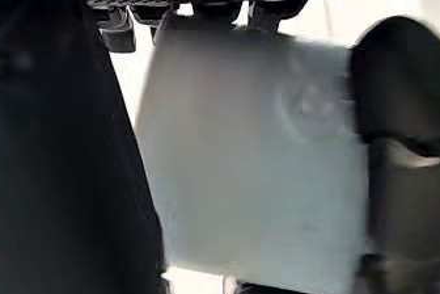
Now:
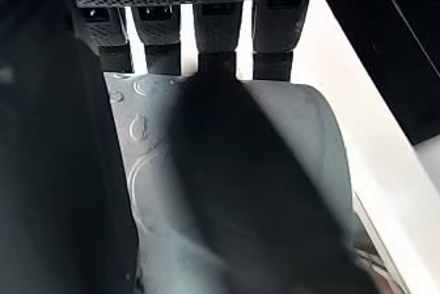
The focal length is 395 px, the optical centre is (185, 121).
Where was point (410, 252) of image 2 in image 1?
out of view
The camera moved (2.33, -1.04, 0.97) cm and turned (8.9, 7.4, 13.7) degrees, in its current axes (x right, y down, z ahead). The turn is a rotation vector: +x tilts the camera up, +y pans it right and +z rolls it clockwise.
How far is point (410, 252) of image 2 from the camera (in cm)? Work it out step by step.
In image 1: out of view, so can't triangulate
Depth ≈ 29.9 cm
